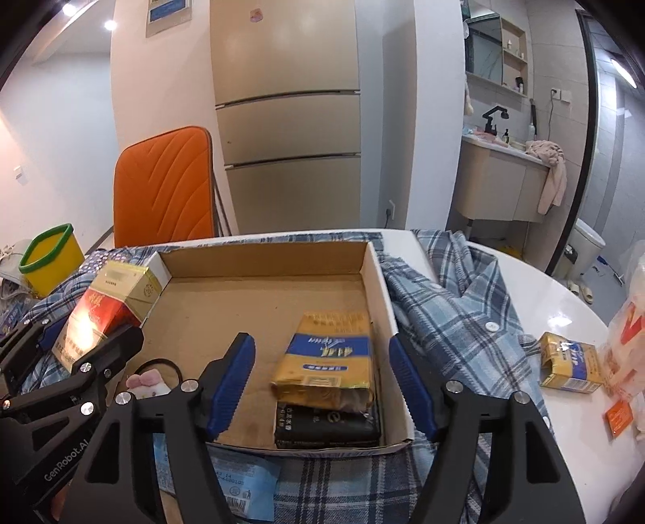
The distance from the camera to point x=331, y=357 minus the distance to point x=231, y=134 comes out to -0.61 m.
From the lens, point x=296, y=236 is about 0.34 m away.
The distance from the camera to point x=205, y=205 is 0.38 m.
